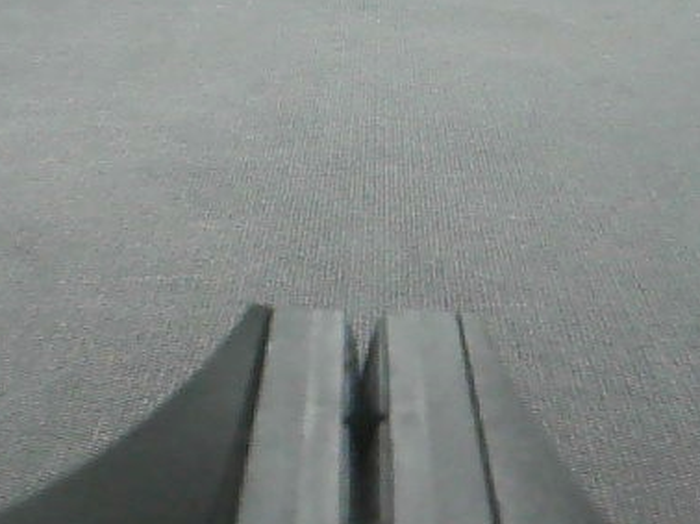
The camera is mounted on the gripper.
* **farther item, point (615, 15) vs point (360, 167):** Point (615, 15).
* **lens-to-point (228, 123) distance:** 501 millimeters.
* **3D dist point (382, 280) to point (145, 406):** 105 millimeters.
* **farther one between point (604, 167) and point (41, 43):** Point (41, 43).
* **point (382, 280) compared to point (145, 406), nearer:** Point (145, 406).
